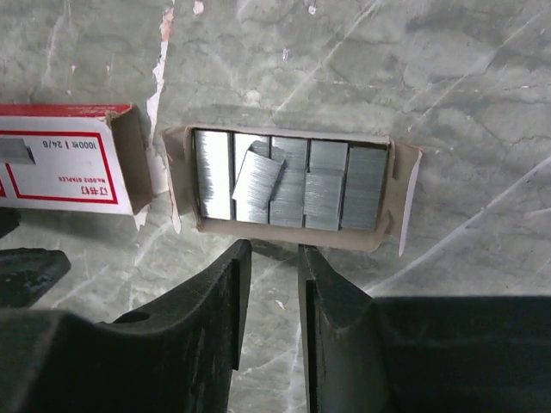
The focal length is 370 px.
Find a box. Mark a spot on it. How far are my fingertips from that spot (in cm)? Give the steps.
Where the fingertips would meet: at (273, 251), depth ≈ 14.9 cm
Box: at (46, 157), depth ≈ 13.2 cm
Forward = object depth - fingertip depth = 13.2 - 14.9 = -1.7 cm
Right of the fingertips ≈ -8.1 cm
Down from the fingertips ≈ -3.6 cm
Distance = sqrt(forward^2 + right^2 + down^2) = sqrt((-1.7)^2 + (-8.1)^2 + (-3.6)^2) = 9.0 cm
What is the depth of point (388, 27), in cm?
11.2
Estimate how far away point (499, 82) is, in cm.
11.4
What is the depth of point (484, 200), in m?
0.132
